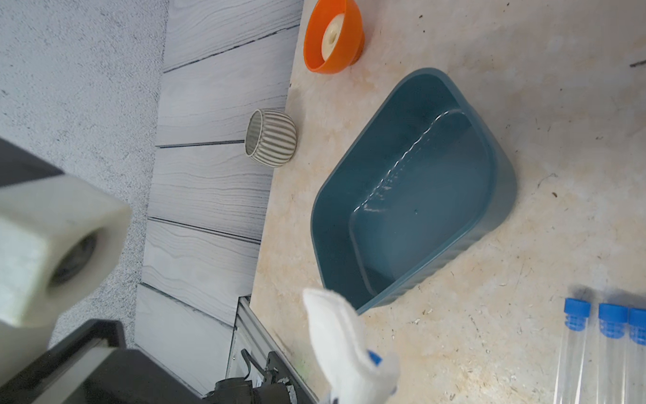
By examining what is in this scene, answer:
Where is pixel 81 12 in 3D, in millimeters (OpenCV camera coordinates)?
(-365, -268, 547)

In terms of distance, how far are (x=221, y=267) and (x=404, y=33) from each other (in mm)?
571

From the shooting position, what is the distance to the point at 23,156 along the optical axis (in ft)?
0.31

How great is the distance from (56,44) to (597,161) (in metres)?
0.71

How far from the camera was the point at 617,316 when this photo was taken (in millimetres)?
188

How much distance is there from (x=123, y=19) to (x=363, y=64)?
403mm

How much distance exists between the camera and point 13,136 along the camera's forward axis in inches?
21.13

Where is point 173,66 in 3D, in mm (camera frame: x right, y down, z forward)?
(-264, -225, 619)

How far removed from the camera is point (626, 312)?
18.6 centimetres

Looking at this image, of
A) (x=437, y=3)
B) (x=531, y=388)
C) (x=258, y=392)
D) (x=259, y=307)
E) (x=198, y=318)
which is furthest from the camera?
(x=198, y=318)

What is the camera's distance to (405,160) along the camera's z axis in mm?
372

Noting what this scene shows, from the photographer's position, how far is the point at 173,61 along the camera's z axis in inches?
24.29

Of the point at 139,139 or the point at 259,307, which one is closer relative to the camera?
the point at 139,139

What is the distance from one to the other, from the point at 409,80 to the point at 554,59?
12.1 cm

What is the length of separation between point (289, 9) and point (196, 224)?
1.484 feet

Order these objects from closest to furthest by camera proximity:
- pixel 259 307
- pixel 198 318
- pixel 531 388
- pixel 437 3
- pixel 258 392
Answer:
pixel 531 388 < pixel 437 3 < pixel 258 392 < pixel 259 307 < pixel 198 318

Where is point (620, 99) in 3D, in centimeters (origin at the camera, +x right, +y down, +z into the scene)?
(21.4, -6.9, 21.2)

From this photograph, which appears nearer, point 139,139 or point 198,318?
point 139,139

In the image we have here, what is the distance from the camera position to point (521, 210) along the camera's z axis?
0.851 ft

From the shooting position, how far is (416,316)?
13.35 inches

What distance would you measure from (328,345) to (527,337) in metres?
0.24

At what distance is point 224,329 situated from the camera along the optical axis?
0.77 m

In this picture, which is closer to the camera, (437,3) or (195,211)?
(437,3)
